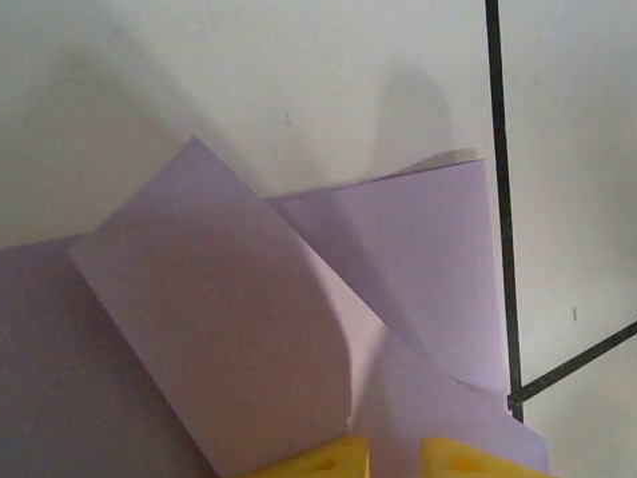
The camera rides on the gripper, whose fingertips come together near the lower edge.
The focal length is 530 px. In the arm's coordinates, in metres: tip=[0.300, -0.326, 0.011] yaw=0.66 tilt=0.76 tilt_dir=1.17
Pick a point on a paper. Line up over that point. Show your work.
Paper: at (223, 334)
Going straight down, the gripper lands at: (375, 454)
Gap right in the image ≈ -0.028 m
Gap up in the image ≈ 0.028 m
Image right, in the arm's axes = (cos(yaw), sin(yaw)) = (cos(0.66), sin(0.66)) = (0.790, 0.613)
Image up, in the arm's axes = (-sin(yaw), cos(yaw)) = (-0.613, 0.790)
Move = gap right * image right + gap up * image up = -0.028 * (0.790, 0.613) + 0.028 * (-0.613, 0.790) = (-0.039, 0.005) m
Target = tip + move = (0.300, -0.326) + (-0.039, 0.005) = (0.261, -0.321) m
Distance to move = sqrt((-0.039)^2 + 0.005^2) = 0.039 m
Already lined up (within 0.02 m)? 0.039 >= 0.02, so no
